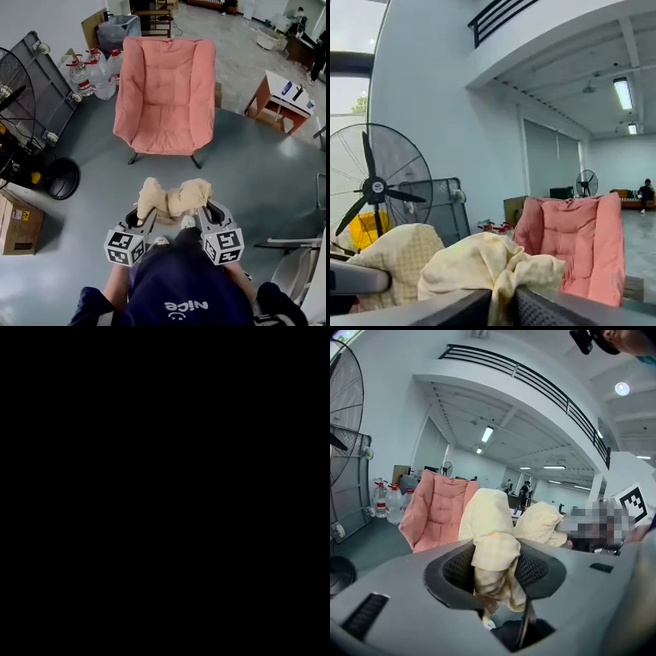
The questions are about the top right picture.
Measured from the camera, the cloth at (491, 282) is 0.09 m away.
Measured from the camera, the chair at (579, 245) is 0.85 m away.
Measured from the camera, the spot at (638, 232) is 2.62 m away.
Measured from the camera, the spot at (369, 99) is 1.55 m away.
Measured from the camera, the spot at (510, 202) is 2.71 m away.
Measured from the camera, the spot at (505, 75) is 2.66 m away.
